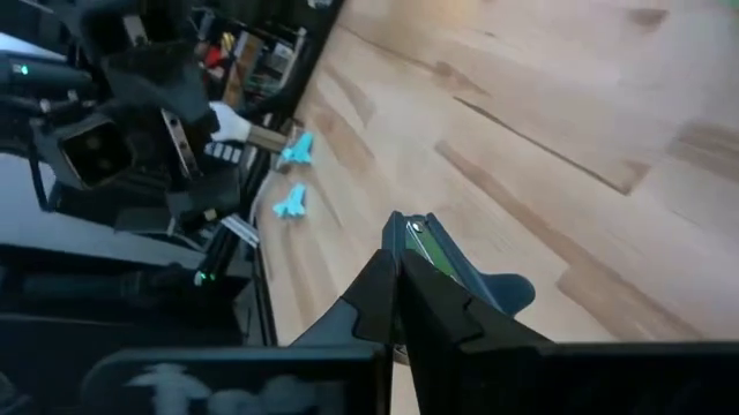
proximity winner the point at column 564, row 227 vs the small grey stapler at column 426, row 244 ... the small grey stapler at column 426, row 244
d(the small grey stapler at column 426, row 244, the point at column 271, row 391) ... 10 centimeters
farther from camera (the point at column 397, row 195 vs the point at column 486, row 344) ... the point at column 397, row 195
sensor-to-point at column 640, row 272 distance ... 17 centimeters
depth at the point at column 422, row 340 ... 8 centimeters
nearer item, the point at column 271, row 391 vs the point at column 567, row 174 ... the point at column 271, row 391
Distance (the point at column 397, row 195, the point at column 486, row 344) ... 29 centimeters
